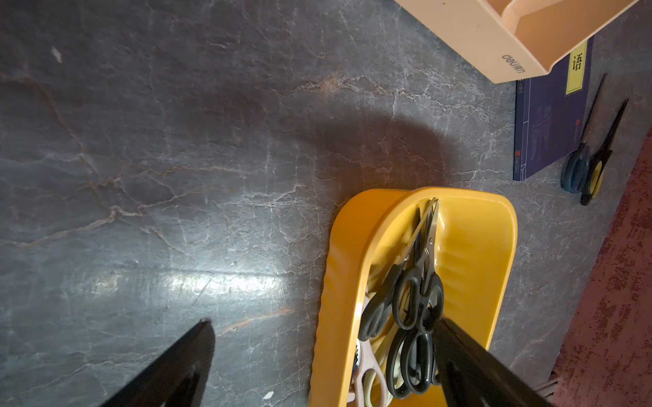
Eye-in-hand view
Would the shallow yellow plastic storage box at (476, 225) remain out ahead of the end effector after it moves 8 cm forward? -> Yes.
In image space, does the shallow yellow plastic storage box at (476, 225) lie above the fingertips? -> Yes.
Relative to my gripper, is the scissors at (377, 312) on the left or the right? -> right
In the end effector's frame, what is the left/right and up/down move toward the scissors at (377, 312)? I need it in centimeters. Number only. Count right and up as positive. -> (4.6, -8.1)
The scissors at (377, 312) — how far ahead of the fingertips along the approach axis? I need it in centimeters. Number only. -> 7.3
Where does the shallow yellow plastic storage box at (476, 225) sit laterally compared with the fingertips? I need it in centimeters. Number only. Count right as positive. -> 14.3
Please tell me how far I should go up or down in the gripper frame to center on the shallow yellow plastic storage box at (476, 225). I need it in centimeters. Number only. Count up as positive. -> -2.7
